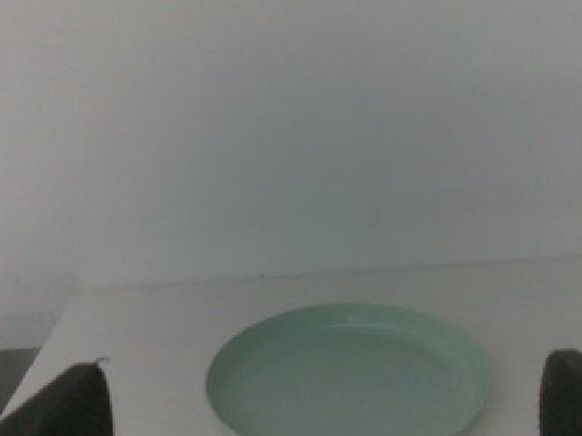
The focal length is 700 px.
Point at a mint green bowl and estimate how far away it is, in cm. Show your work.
Pixel: (351, 382)
Opposite edges: (207, 391), (486, 391)
Span in pixels = 486 - 207 = 279 px
True span ≈ 18.0 cm
Distance = focal length * true span / span in pixels = 700 * 18.0 / 279 = 45.2 cm
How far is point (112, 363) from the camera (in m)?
0.53
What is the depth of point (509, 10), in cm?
57.1
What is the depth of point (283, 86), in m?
0.59
